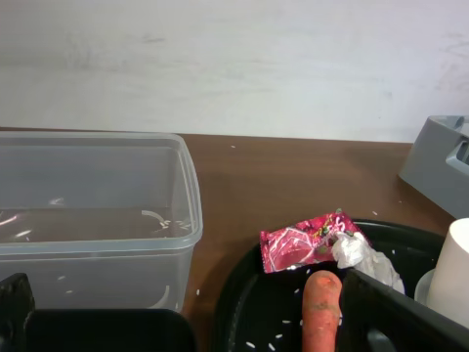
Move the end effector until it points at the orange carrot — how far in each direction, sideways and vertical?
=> right: 5 in, down: 5 in
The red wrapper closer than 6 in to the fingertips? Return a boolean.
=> false
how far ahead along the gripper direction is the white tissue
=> ~7 in
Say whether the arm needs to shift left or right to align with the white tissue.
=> right
